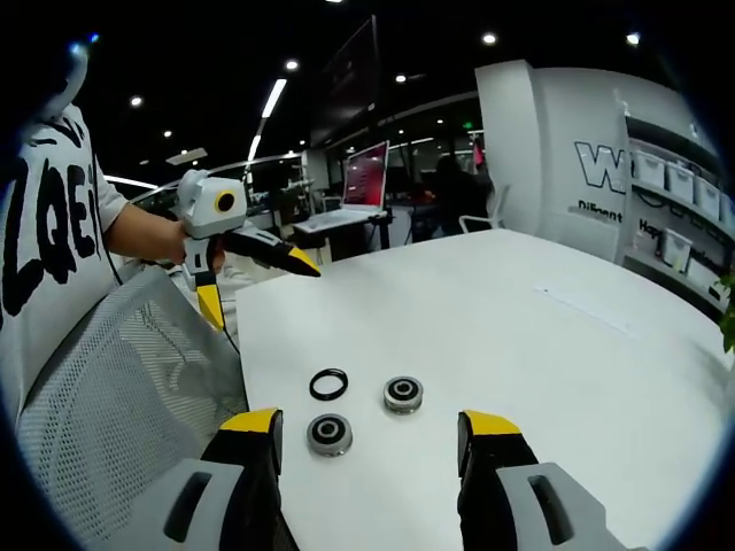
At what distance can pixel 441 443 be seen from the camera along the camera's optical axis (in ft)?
0.62

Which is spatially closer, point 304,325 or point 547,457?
point 547,457

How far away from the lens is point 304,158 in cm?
443.9

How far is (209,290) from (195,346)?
0.11 m

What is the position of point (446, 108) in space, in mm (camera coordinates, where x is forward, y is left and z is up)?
(2877, -1207, 2932)

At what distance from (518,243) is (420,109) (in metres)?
3.50

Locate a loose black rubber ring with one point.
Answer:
(330, 382)

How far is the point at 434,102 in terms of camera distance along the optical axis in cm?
271.4

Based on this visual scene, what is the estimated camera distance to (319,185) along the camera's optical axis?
4.67m

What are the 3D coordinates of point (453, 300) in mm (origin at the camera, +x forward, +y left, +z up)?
(441, -157, -12)

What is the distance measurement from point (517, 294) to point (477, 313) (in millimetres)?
138

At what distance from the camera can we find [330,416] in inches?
8.31

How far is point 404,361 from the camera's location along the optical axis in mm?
303

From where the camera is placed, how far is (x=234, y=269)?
979 mm

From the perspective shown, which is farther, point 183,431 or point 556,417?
point 556,417

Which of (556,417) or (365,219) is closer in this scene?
(556,417)

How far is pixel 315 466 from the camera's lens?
175mm

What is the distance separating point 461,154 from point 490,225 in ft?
6.58
